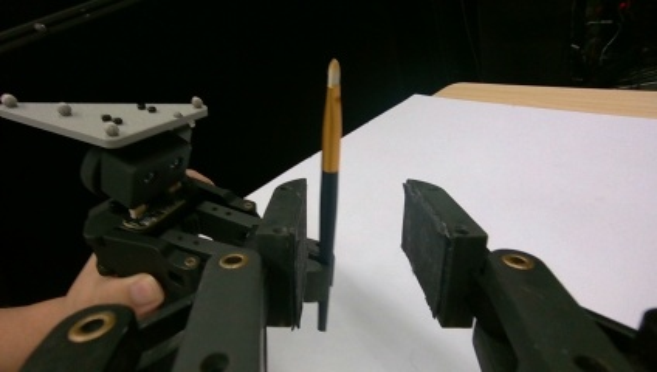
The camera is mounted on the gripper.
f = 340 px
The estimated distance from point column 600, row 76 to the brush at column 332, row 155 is 1.922 meters.
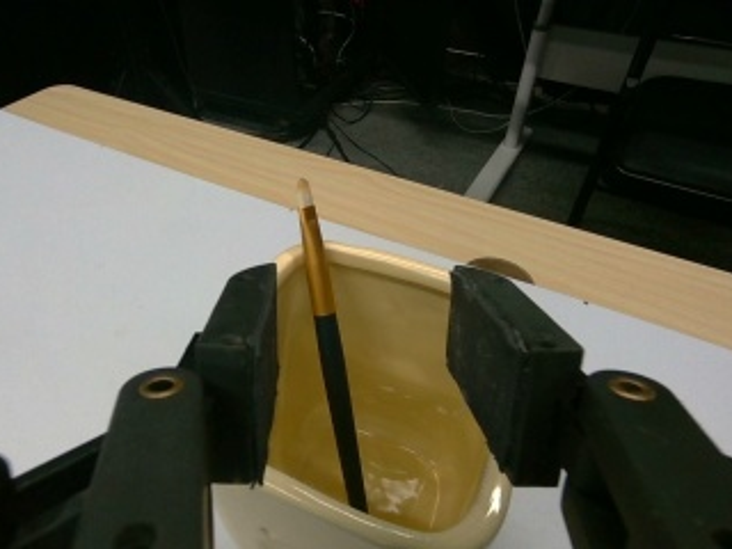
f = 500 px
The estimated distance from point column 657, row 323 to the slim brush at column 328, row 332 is 0.249 meters.
